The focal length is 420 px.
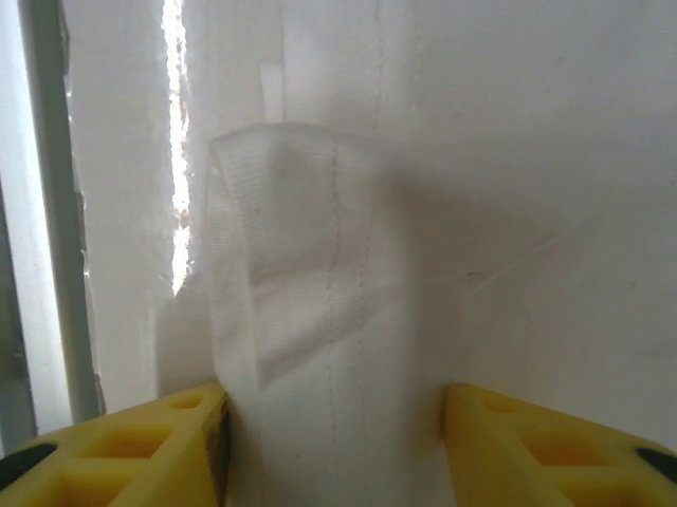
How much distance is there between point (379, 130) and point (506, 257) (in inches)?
1.56

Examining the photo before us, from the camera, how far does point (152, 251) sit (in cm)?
9.0

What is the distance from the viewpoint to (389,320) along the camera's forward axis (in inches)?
3.33

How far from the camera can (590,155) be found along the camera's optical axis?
0.087m

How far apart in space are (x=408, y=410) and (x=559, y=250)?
0.048m

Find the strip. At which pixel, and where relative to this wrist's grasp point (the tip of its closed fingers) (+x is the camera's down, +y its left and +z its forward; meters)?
(308,265), offset (-0.031, 0.007, -0.015)

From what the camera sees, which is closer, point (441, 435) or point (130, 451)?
point (130, 451)

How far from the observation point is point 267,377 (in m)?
0.080

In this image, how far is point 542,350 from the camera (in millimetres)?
96

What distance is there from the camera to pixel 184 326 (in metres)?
0.094

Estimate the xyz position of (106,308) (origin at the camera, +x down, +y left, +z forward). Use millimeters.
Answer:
(12, 52, 93)

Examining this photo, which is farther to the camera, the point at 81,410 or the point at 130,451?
the point at 81,410

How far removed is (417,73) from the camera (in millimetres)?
84

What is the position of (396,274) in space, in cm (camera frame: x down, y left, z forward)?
(0.4, -1.2, 8.4)

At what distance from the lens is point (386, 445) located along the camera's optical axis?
8.8 centimetres

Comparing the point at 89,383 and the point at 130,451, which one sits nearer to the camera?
the point at 130,451

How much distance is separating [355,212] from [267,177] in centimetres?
1.8

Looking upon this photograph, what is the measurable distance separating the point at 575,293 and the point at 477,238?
0.026m
